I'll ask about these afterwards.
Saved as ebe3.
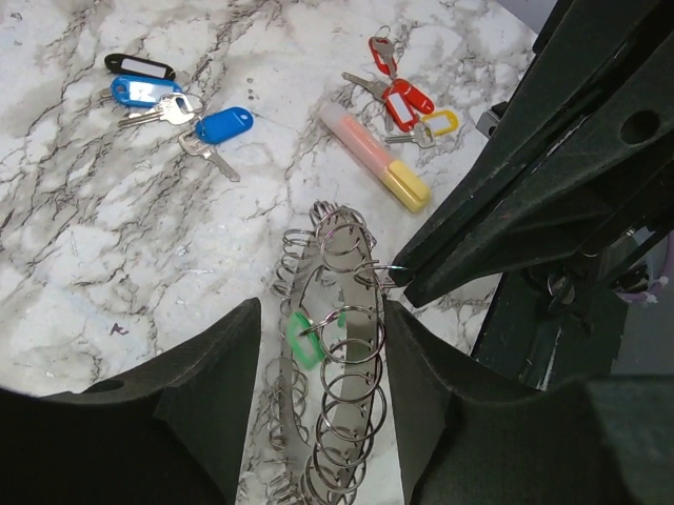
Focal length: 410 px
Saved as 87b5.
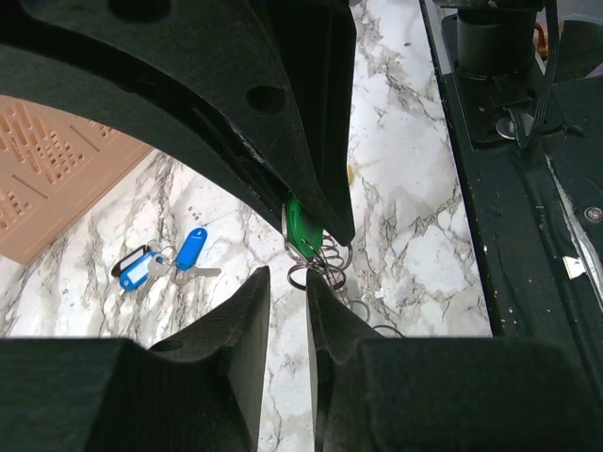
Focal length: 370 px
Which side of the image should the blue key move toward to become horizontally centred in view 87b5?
Right

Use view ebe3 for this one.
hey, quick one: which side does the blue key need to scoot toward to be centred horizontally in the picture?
Right

